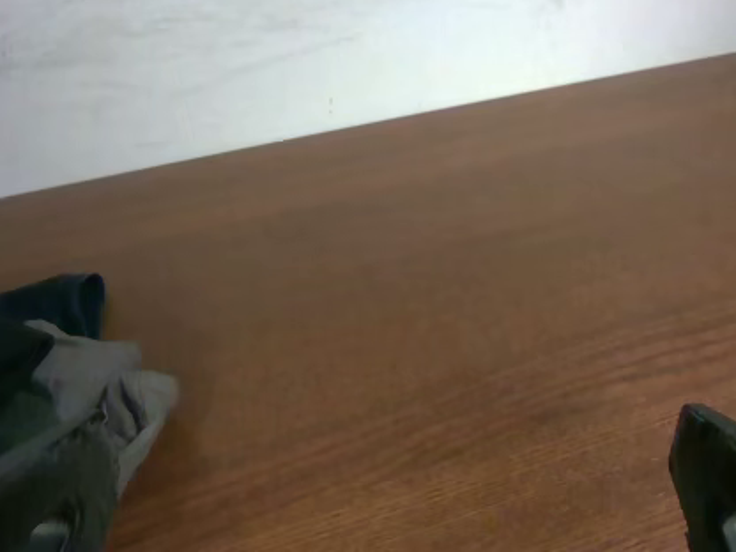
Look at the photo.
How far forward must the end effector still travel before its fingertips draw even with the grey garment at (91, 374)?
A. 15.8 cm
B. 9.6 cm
A

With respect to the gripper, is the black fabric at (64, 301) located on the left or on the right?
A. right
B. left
B

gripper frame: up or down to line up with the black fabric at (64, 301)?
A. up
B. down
B

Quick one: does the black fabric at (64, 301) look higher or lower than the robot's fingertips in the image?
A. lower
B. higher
B

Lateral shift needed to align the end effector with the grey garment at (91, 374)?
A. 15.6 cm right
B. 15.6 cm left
B

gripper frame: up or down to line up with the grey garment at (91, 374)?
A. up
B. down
B

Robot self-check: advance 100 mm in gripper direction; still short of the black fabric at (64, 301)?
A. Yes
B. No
A

